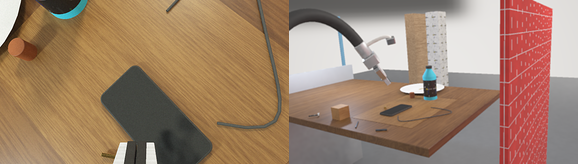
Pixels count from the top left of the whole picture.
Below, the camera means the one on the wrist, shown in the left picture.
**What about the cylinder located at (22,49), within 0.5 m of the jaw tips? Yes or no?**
yes

